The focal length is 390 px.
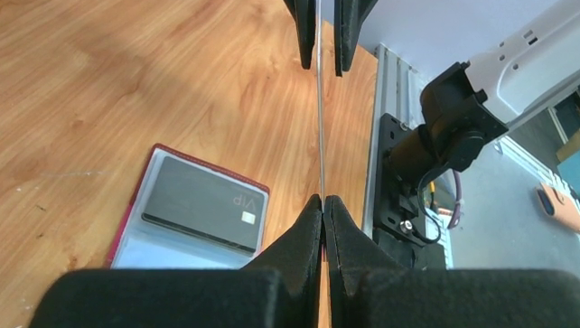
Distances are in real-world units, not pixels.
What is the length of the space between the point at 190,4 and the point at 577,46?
39.8cm

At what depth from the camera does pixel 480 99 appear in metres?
0.357

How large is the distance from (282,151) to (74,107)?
0.594 ft

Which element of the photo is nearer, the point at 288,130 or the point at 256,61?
the point at 288,130

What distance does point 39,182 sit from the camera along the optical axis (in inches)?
10.36

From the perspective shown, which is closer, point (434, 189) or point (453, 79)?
point (453, 79)

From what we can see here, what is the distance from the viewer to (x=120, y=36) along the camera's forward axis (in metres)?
0.369

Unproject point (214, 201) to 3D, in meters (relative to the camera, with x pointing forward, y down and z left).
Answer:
(0.305, 0.028, 0.056)

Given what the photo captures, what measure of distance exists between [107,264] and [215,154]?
0.416 ft

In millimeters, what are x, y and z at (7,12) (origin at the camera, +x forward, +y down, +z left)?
(321, -119, 219)

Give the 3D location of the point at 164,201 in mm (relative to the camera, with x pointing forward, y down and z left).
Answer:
(285, 26, 87)

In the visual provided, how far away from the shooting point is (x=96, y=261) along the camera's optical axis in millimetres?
254

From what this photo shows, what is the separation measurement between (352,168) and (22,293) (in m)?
0.313

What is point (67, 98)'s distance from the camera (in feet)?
1.002

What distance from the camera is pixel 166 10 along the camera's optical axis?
1.390 ft

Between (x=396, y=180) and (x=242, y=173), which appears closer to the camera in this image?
(x=242, y=173)

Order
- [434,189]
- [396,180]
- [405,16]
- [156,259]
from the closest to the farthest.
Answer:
1. [156,259]
2. [396,180]
3. [434,189]
4. [405,16]

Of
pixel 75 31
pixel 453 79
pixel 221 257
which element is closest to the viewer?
pixel 221 257

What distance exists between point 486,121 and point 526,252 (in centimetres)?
30.4

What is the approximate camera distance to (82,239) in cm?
25.7

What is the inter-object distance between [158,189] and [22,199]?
78mm

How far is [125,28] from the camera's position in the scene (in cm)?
37.7

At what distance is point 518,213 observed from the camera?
0.613 meters
